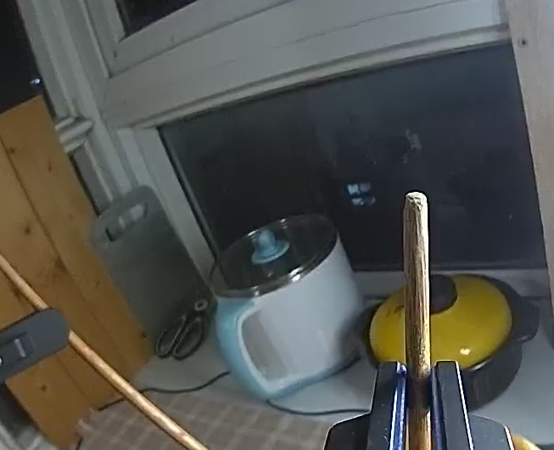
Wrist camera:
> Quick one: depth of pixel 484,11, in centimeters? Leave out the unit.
42.6
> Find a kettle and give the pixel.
290,314
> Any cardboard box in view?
no
